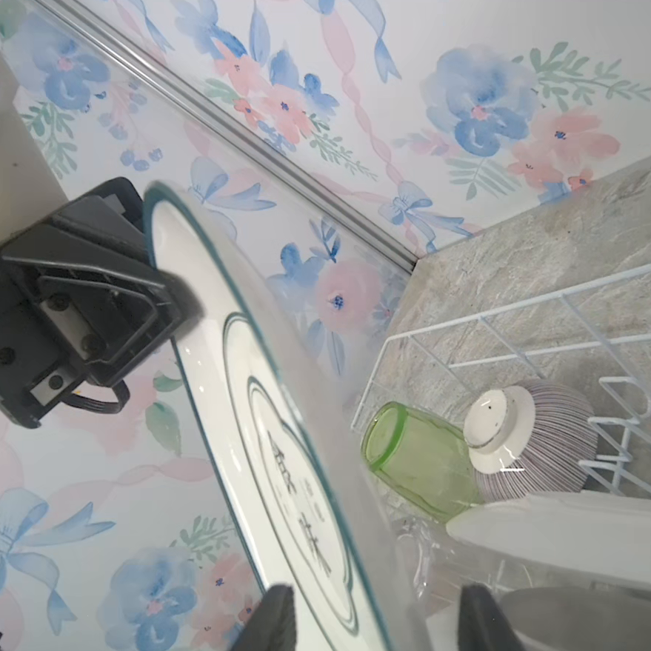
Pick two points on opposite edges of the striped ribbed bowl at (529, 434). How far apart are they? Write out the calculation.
Actual size ≈ 8.9 cm
Edge pixels: (469, 445), (593, 430)
Size in the image = √((593 − 469)² + (445 − 430)²) = 125 px
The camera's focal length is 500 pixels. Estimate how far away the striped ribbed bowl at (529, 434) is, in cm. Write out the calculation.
Depth = focal length × actual size ÷ size in the image = 500 × 8.9 ÷ 125 = 35.6 cm
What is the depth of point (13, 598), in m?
0.693
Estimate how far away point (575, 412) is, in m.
0.361
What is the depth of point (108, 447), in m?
0.757
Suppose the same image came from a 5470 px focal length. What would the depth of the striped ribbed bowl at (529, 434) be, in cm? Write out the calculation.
Depth = focal length × actual size ÷ size in the image = 5470 × 8.9 ÷ 125 = 389.5 cm
